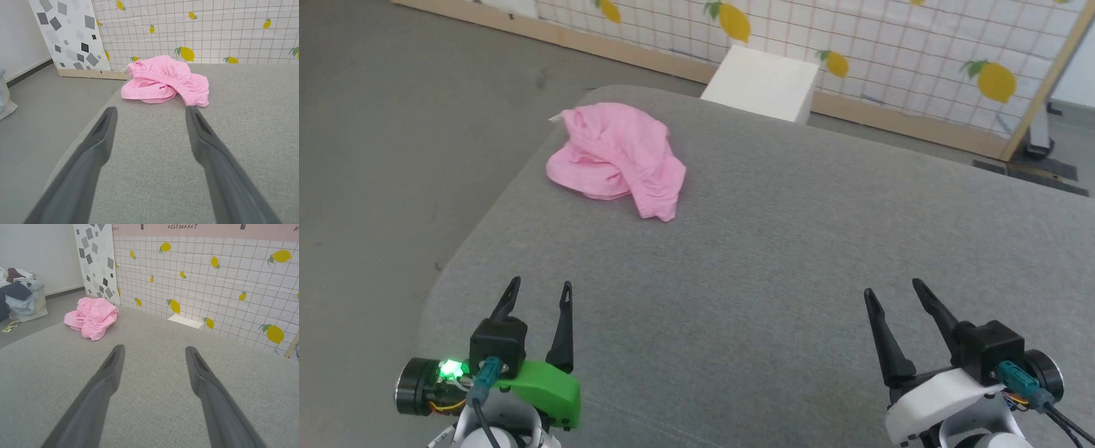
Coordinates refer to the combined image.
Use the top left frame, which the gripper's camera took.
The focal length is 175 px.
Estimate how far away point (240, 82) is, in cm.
41.0
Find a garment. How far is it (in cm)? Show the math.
Location: (166, 81)
Edges: (132, 77), (208, 82)
Size in the image = sqrt((208 - 132)^2 + (82 - 77)^2) = 76 px
Actual size ≈ 18.6 cm
Distance = focal length * actual size / size in the image = 175 * 18.6 / 76 = 42.8 cm
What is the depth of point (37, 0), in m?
1.206
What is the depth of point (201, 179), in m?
0.248
